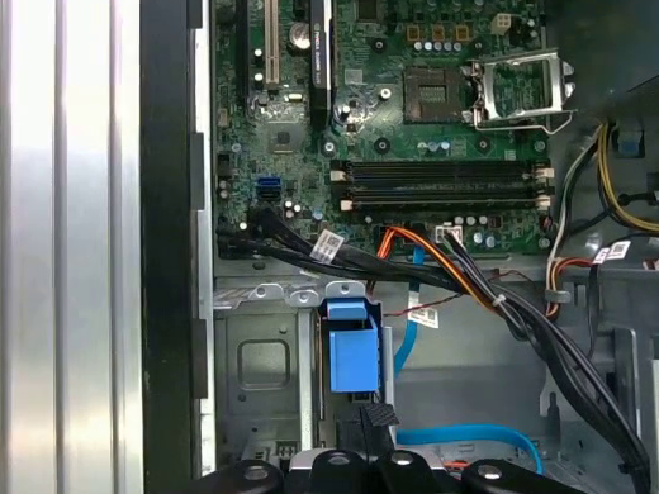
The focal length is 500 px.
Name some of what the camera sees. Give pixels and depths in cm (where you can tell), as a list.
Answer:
- motherboard (434, 50): 36.6 cm
- blue flat cable (472, 432)
- disk (351, 355): 21.9 cm

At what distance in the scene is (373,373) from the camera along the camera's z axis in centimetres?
22.0

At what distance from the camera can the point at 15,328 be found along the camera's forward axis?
361mm

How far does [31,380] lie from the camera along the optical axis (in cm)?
36.0

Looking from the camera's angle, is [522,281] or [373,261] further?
[522,281]

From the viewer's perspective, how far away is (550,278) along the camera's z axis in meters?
0.355

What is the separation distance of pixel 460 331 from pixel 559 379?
117mm

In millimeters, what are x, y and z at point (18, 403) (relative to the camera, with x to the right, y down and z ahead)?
(-223, 112, 359)

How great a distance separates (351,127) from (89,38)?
0.210 m

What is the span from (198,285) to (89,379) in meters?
0.215

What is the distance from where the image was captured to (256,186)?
35.1 cm

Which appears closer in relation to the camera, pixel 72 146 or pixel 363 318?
pixel 363 318

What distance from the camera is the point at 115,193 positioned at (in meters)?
0.369

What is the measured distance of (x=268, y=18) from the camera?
0.351 metres

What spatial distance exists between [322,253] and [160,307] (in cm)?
11.6

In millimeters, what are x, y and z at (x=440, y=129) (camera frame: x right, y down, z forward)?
(82, -86, 367)

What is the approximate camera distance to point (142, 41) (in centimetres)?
19.8

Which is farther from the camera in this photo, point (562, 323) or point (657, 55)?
point (562, 323)
